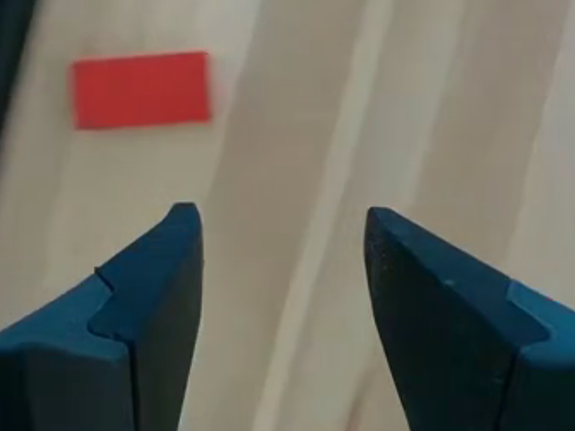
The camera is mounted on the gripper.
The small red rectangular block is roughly 0.030 m across.
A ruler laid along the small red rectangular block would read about 0.059 m.
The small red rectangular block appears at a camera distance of 0.244 m.
